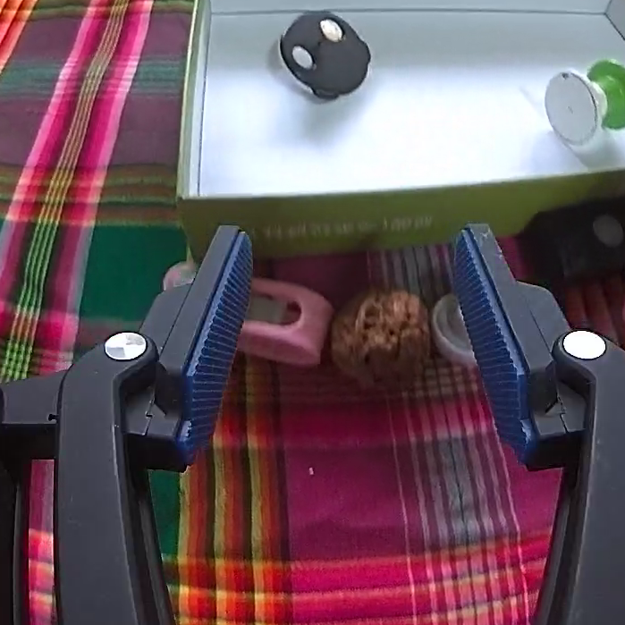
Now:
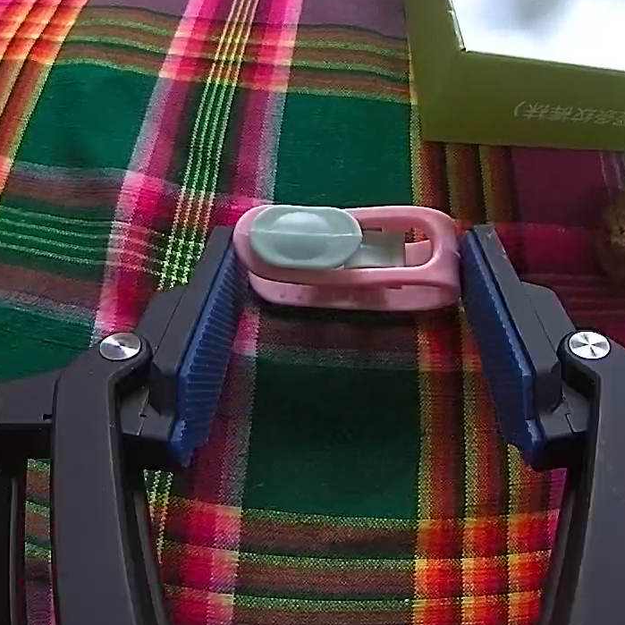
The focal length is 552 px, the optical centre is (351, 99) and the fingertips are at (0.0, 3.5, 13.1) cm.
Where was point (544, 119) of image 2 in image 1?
[282, 237]
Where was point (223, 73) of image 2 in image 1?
[50, 213]
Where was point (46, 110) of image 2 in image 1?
out of view
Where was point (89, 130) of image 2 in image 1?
out of view
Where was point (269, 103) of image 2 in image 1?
[81, 236]
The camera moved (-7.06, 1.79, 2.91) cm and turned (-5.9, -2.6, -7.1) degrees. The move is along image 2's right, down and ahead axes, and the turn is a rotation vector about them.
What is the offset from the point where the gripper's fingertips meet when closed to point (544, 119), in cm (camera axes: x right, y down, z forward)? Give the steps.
Same point in image 1: (282, 237)
Lens distortion: small
With the camera's turn undone = (282, 237) rotated by (5.9, 2.6, 7.1) degrees = (296, 170)
Shift in x = 296 - 544 = -248 px
Pixels from centre = 296 - 351 = -55 px
Depth = (focal length × move right - pixels from centre × move ahead) / shift = (552 × (-7.06) - (-55) × 2.91) / (-248) = (-3897.12 - (-160.05)) / (-248) = -3737.07 / (-248) = 15.1 cm
Right of the camera ≈ 5.5 cm
Down from the camera ≈ 0.6 cm
Offset = (right, down, depth) - fingertips = (5.5, 0.6, 15.1) - (0.0, 3.5, 13.1) = (5.5, -2.9, 2.0) cm
Is that point where the fingertips would close? no
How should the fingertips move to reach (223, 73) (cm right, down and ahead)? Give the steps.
Same point in image 1: (50, 213)
Lens distortion: too large to triangulate
Estimated depth ≈ 16.2 cm
Right of the camera = (x - centre x) × depth / focal length = (223 - 351) × 16.2 / 552 = -3.8 cm
Down from the camera = (y - centre y) × depth / focal length = (73 - 99) × 16.2 / 552 = -0.8 cm
Offset = (right, down, depth) - fingertips = (-3.8, -0.8, 16.2) - (0.0, 3.5, 13.1) = (-3.8, -4.3, 3.1) cm
Is that point where the fingertips would close? no
